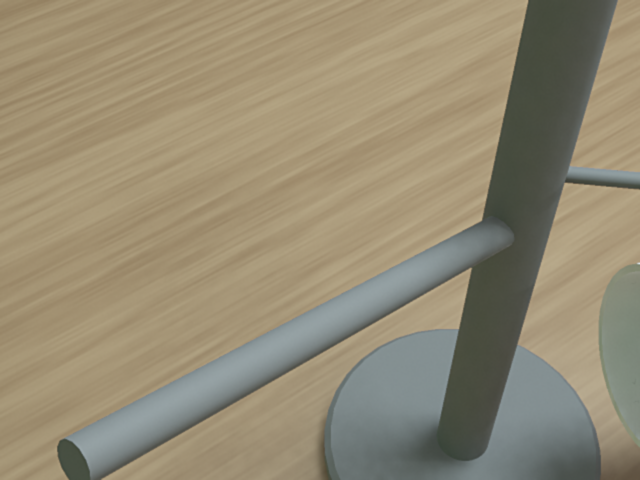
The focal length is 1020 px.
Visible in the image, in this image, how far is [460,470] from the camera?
0.479 m

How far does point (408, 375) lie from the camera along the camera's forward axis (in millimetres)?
513

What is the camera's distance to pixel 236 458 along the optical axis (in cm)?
49.6

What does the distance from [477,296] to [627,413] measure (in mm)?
82

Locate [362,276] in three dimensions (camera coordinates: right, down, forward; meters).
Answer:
(0.024, 0.021, 0.572)

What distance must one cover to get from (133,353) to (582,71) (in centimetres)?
31.1

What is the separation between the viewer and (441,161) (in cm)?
63.4

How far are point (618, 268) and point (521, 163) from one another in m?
0.270

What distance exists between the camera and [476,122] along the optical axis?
658mm

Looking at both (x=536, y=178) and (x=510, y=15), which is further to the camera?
(x=510, y=15)

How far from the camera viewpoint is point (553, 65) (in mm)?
302

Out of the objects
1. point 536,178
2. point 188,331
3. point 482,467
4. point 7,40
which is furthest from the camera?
point 7,40

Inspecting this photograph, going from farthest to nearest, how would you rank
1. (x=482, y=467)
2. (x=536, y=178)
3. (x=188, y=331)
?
(x=188, y=331), (x=482, y=467), (x=536, y=178)

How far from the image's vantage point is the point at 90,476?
232 mm

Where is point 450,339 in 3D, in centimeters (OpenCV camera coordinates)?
(6.8, 5.2, 52.8)

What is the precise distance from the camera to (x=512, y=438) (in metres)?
0.491

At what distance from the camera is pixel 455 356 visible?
435 mm

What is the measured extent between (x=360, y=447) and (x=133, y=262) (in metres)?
0.176

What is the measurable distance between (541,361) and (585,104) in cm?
22.9

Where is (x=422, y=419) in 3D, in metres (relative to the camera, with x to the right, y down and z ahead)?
(0.050, 0.088, 0.497)

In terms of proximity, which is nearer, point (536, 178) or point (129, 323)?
point (536, 178)

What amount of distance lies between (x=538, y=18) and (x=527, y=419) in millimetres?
256
